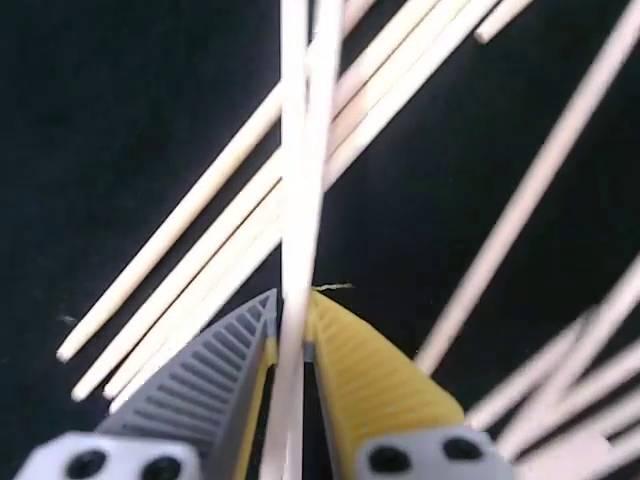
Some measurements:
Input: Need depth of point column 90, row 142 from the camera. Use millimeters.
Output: 123 millimeters.
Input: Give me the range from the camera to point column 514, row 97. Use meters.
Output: 0.125 meters.
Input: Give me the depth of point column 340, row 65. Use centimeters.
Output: 12.1 centimeters.
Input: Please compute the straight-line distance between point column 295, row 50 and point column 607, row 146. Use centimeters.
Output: 9.2 centimeters.
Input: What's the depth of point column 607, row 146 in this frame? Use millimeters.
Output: 129 millimeters.
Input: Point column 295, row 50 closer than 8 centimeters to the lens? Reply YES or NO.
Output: NO.
